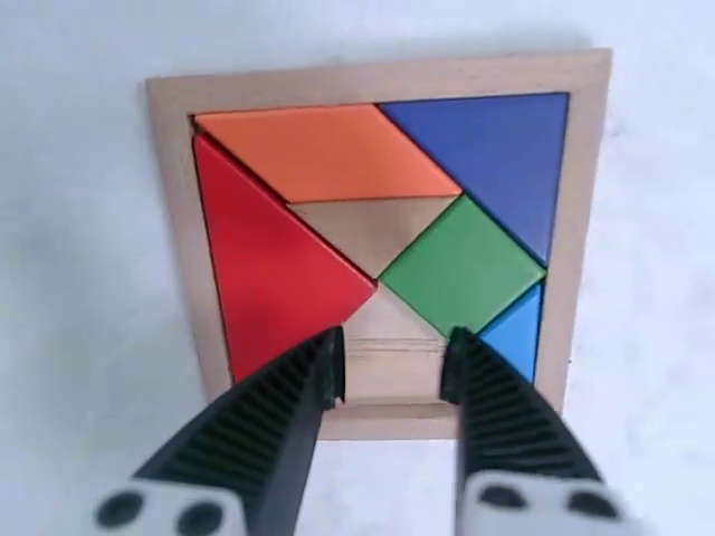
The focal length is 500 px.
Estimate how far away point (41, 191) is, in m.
0.152
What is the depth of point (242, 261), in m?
0.150
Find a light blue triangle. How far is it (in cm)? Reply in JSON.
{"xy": [512, 334], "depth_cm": 15.3}
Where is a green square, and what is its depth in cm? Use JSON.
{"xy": [460, 274], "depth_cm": 14.7}
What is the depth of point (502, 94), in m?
0.129
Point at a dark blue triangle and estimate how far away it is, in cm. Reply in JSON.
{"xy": [497, 144], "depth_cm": 13.3}
